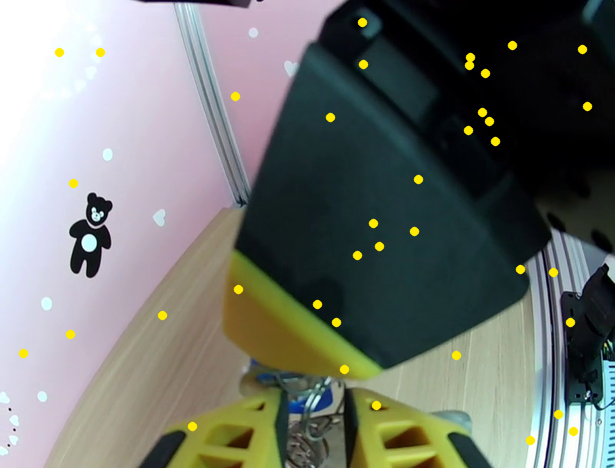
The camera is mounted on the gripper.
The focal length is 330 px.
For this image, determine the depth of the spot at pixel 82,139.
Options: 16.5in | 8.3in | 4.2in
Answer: 16.5in
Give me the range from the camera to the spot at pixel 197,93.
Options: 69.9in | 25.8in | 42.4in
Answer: 25.8in
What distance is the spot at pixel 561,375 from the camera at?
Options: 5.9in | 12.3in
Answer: 12.3in
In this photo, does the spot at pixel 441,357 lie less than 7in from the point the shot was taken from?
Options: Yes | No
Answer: No
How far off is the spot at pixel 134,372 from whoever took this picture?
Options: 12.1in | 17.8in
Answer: 17.8in
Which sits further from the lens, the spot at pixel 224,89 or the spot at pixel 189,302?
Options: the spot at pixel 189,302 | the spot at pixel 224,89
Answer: the spot at pixel 224,89
